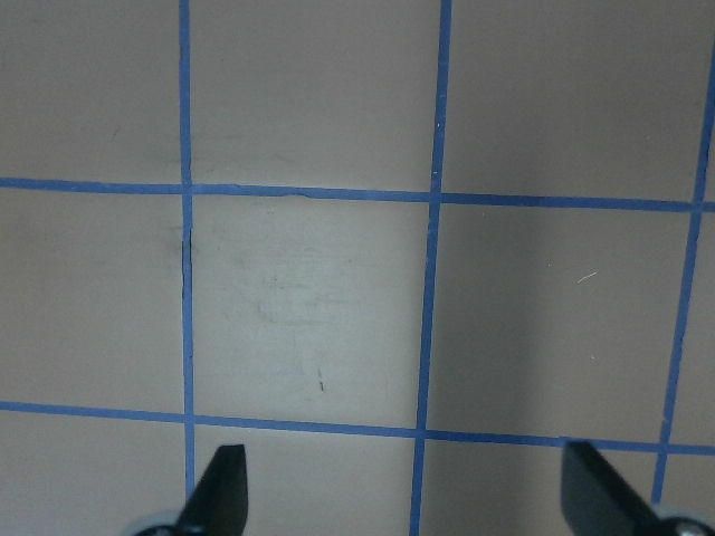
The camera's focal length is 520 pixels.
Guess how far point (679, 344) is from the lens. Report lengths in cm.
49.7

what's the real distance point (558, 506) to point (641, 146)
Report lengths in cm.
36.5

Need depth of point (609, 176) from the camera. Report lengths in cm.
47.9

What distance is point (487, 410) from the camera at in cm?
51.9

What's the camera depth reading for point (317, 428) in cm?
53.4

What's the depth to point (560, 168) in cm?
48.1

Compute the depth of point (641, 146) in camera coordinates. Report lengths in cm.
47.4

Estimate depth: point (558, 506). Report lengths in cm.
52.9

